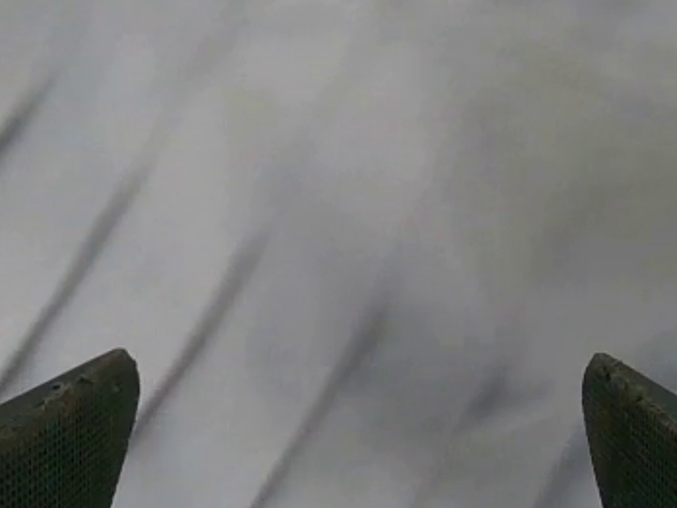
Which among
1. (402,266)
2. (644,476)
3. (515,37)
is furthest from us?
(402,266)

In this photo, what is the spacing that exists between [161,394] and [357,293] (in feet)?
0.295

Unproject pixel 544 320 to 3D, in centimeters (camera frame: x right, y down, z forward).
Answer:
(7.5, 2.4, 27.2)

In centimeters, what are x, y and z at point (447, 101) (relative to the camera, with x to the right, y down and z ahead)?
(3.6, -5.1, 25.2)

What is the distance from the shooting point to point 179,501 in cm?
31.8

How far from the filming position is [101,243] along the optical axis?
28.6 cm

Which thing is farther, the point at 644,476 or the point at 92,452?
the point at 92,452

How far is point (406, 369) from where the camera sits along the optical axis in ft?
0.936

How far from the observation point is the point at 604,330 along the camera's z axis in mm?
271

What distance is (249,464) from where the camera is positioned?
1.011ft

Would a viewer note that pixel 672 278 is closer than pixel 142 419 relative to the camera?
Yes

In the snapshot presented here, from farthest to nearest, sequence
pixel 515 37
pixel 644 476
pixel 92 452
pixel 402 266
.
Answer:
pixel 402 266, pixel 515 37, pixel 92 452, pixel 644 476

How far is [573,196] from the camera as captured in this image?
257 mm

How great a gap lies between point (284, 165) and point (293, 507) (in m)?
0.142

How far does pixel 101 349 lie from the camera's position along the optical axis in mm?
300

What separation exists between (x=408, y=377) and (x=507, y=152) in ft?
0.302

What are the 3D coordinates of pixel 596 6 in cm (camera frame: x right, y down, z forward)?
(8.2, -7.9, 23.8)

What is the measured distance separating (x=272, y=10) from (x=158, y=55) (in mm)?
42

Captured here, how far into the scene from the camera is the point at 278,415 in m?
0.299

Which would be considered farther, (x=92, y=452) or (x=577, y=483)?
(x=577, y=483)

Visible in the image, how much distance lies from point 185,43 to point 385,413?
153 millimetres

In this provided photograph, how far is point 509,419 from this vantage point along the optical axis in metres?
0.286

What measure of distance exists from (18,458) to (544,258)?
20.0 centimetres
